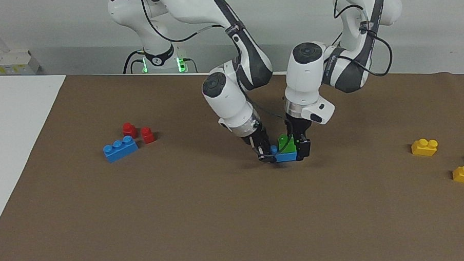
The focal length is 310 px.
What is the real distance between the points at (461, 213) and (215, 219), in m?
0.72
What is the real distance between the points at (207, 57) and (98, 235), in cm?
134.1
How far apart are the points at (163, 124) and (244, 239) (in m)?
0.49
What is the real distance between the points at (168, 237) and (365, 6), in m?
0.79
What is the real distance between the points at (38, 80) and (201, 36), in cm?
91.0
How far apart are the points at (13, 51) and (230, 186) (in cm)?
174.0
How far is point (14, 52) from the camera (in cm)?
184.6
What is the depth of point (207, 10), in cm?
77.5
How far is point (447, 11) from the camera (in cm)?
178.1
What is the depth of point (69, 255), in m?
0.84
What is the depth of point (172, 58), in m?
1.31
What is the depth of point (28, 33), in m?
1.77
